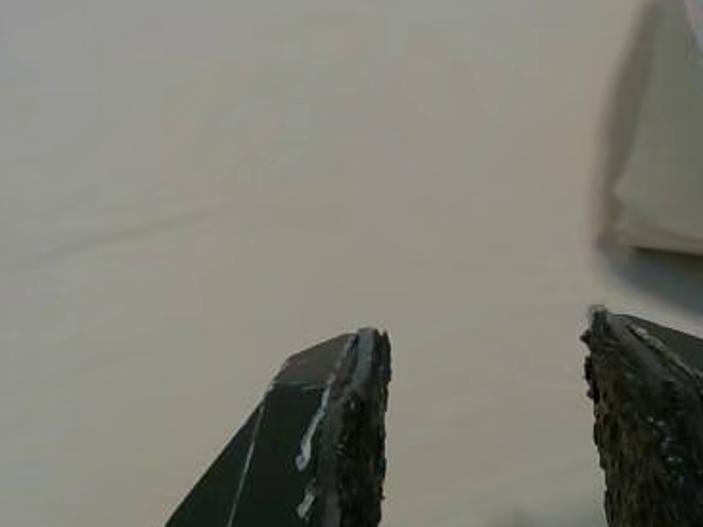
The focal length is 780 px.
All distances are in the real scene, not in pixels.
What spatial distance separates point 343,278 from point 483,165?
0.063 meters

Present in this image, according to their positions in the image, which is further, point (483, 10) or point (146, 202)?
point (483, 10)

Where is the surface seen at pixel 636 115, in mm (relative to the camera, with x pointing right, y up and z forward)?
(97, 50, 258)

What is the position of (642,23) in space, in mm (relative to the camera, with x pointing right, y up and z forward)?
(112, 92, 292)

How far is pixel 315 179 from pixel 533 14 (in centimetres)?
12.2

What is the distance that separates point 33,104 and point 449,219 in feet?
0.562

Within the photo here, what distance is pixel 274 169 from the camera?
0.863 feet

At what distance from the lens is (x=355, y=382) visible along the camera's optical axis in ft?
0.277

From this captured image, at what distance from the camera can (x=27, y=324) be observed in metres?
0.232

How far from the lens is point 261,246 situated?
0.241 metres

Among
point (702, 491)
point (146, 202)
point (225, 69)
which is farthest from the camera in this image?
point (225, 69)

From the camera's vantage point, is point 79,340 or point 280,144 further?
point 280,144

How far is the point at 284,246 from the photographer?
0.239 metres

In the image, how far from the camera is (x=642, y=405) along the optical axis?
0.080 m

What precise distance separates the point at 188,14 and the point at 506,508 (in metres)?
0.252

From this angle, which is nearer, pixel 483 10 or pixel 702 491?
pixel 702 491

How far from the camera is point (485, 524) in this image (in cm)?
18.0

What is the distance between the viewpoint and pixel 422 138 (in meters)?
0.265

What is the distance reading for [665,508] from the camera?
72 mm

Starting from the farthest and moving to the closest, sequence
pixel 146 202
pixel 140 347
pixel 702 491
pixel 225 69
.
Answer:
1. pixel 225 69
2. pixel 146 202
3. pixel 140 347
4. pixel 702 491

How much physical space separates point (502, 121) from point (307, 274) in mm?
90

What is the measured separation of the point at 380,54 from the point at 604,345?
22.6 centimetres

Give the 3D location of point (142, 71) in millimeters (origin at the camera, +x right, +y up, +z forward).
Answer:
(-82, 75, 311)
